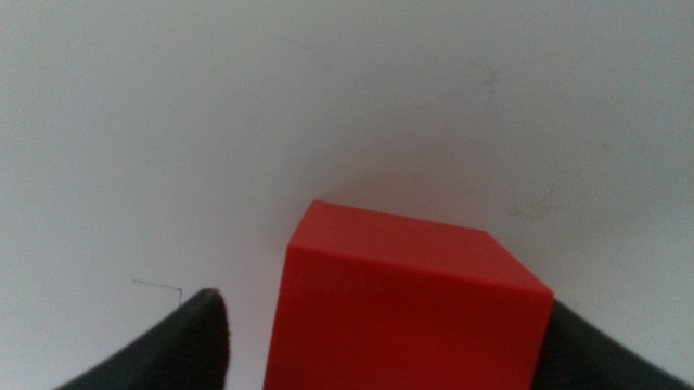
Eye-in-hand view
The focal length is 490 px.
Vertically, in the tool's frame, how far is it from the tool tip's line to the red cube seen at (401, 293), in centimeters? Leave out the unit. Positive means down.
=> -1.8
How far left or right of the fingertips is the red cube seen at (401, 293), in centimeters? Leave out the unit. Use signs: + is right.
=> 0.4
How far away from the viewer does the red cube seen at (401, 293) sit, in centimeters? Leave out the unit.
=> 9.9
